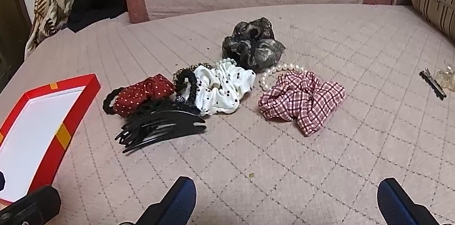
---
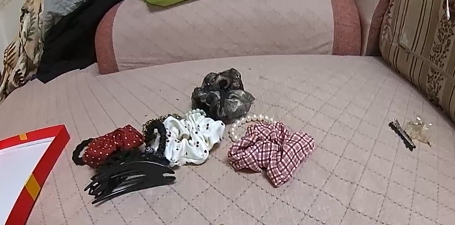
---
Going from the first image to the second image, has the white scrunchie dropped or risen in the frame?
Dropped.

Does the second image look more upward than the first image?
Yes.

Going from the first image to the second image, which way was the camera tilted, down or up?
Up.

